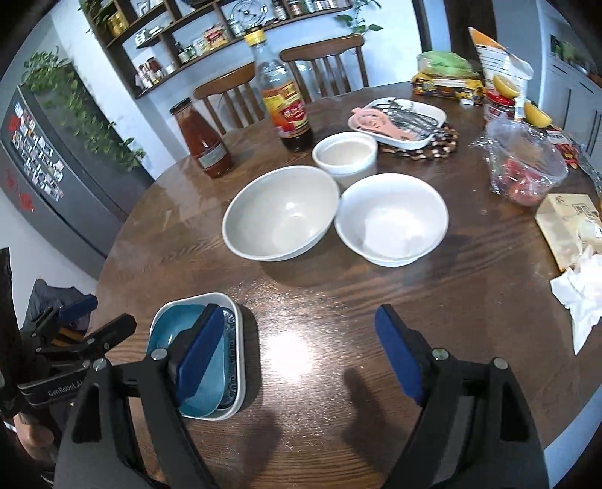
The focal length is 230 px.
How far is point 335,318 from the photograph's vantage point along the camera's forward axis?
22.3 centimetres

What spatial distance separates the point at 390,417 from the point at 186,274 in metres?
0.33

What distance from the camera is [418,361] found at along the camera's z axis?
0.232 ft

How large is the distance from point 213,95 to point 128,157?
64.7 centimetres

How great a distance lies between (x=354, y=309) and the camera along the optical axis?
22.2 centimetres

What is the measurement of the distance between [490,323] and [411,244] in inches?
4.96

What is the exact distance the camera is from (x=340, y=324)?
0.714 feet

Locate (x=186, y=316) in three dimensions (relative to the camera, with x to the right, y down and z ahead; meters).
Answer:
(-0.144, 0.088, 0.253)

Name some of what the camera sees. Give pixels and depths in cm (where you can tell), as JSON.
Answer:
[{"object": "utensil tray", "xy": [399, 120], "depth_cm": 31.7}, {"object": "large white bowl", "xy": [280, 213], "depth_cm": 31.0}, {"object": "small white ramekin", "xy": [344, 152], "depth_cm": 31.1}, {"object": "plastic tub", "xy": [527, 169]}]

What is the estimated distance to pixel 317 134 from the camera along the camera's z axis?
0.44 m

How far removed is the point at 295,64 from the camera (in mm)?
900

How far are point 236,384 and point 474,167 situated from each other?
0.43 meters

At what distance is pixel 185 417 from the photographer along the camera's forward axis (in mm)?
194

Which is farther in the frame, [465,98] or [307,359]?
[465,98]

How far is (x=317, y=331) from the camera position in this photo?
0.22 meters

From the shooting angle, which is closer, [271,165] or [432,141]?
[432,141]

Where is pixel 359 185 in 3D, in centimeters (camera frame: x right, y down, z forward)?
(6.5, -6.9, 25.0)

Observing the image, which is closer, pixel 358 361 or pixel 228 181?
pixel 358 361
